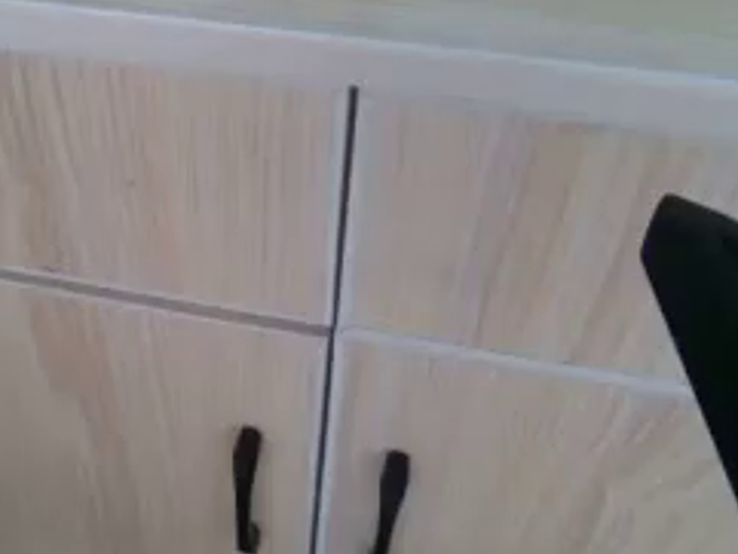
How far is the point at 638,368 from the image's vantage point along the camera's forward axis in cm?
45.3

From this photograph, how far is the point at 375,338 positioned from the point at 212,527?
10.60 inches

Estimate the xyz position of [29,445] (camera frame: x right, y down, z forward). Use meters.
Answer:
(-0.209, 0.105, 0.592)

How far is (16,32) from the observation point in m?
0.316

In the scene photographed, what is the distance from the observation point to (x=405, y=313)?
429mm

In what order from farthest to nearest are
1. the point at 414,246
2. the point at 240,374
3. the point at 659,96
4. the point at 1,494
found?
the point at 1,494, the point at 240,374, the point at 414,246, the point at 659,96

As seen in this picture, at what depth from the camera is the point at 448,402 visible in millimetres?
487

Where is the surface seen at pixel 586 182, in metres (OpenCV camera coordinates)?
(0.071, -0.032, 0.354)

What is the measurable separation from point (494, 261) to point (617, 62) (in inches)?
3.98

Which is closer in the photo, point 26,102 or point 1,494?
point 26,102

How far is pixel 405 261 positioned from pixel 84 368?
0.194m

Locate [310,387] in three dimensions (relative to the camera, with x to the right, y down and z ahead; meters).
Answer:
(-0.029, 0.054, 0.486)

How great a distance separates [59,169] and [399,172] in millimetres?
128

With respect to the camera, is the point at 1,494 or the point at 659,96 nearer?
the point at 659,96

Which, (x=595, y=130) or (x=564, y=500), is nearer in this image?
(x=595, y=130)

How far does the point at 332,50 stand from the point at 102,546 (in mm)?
530

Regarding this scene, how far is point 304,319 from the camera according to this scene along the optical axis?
439mm

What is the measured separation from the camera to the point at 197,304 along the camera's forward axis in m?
0.436

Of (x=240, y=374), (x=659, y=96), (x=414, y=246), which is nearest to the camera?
(x=659, y=96)

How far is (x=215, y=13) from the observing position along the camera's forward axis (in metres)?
0.317

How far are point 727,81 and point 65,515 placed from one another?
0.535 metres

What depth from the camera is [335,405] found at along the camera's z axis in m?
0.498

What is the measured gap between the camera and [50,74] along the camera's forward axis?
328 millimetres
